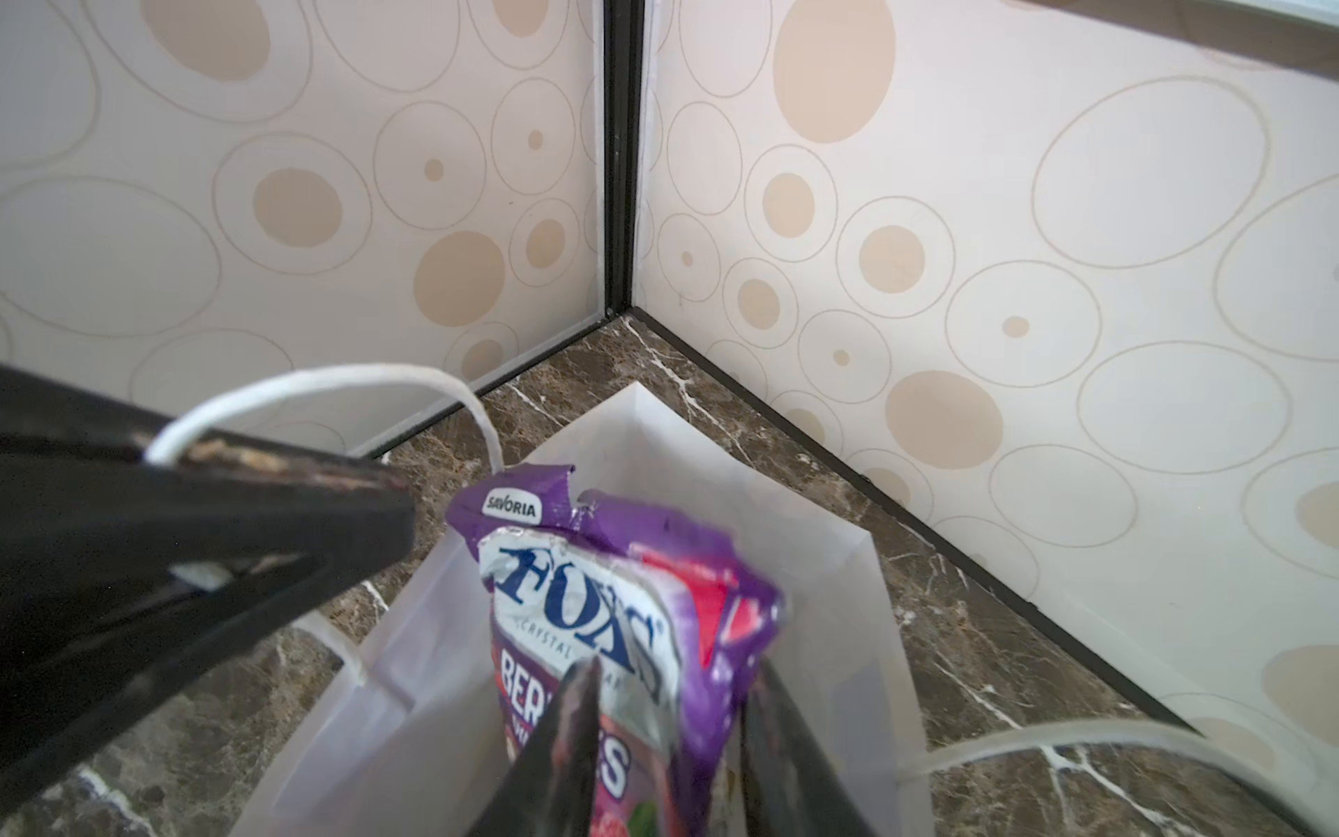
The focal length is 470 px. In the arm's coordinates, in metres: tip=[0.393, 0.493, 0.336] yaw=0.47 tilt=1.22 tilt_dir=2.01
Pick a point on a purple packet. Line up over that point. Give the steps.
Purple packet: at (616, 579)
Spot straight below the gripper: (670, 682)
Gap right in the image ~ -0.012 m
Gap up in the image ~ 0.012 m
Image right, in the arm's axes = (cos(yaw), sin(yaw)) = (cos(0.47), sin(0.47)) = (0.892, 0.453)
Image up, in the arm's axes = (-sin(yaw), cos(yaw)) = (-0.453, 0.892)
Move = gap right * image right + gap up * image up = -0.012 * (0.892, 0.453) + 0.012 * (-0.453, 0.892) = (-0.016, 0.005) m
New position = tip + move = (0.393, 0.493) + (-0.016, 0.005) = (0.377, 0.498) m
Distance to move = sqrt((-0.016)**2 + 0.005**2) = 0.017 m
Lined up before moving (within 0.02 m)? 0.017 < 0.02, so yes
